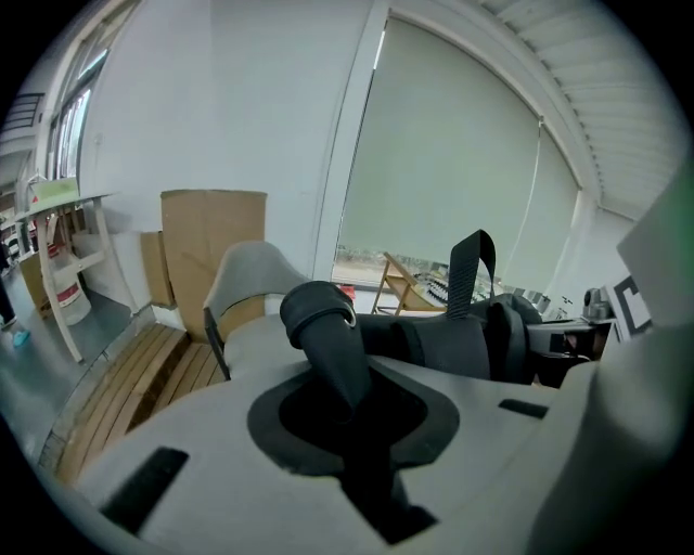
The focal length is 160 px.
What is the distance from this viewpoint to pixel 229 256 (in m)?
0.71

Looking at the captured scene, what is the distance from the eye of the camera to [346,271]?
1.38 m

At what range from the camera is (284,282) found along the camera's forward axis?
90.3cm

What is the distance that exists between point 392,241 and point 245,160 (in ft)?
3.75

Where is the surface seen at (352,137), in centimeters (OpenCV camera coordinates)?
(0.9, -81.2, 78.9)

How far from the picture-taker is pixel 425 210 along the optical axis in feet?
4.14

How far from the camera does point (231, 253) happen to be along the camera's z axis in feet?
2.39

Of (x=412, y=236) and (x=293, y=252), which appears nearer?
(x=293, y=252)

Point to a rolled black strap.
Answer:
(332, 348)

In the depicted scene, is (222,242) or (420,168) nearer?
(222,242)

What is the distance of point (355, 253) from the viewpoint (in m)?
1.33

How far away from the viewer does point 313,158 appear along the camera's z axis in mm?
785

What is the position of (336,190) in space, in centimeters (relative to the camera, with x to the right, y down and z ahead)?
(-8.2, -48.1, 85.5)

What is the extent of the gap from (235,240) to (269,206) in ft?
0.88

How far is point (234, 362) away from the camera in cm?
53.2

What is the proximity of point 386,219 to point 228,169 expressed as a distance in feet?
3.65

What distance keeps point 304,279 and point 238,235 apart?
45.1 centimetres
